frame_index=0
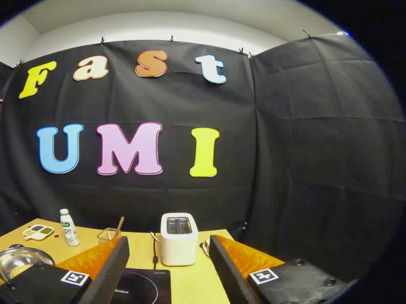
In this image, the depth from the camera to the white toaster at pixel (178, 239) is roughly 455 millimeters.
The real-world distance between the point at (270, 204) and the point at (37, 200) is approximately 1571 millimeters.
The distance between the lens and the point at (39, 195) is 606 millimeters.
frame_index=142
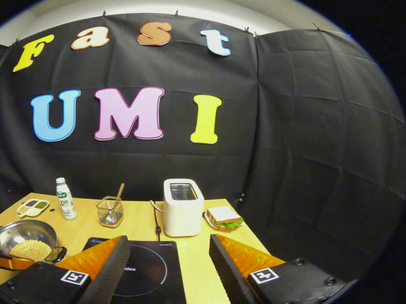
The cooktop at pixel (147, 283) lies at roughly 251 millimeters from the camera.
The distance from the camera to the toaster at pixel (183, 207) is 483 millimeters.
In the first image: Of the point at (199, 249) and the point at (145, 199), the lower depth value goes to the point at (199, 249).
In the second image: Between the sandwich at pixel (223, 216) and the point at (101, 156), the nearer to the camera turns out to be the sandwich at pixel (223, 216).
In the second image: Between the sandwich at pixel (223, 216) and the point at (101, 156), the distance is 740 millimeters.
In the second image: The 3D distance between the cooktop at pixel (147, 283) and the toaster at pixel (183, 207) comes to 289 millimeters.
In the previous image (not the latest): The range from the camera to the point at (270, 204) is 978 millimeters.
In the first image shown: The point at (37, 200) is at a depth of 587 millimeters.
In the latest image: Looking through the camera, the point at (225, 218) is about 579 millimeters away.
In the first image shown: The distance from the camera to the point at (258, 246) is 951 millimeters.
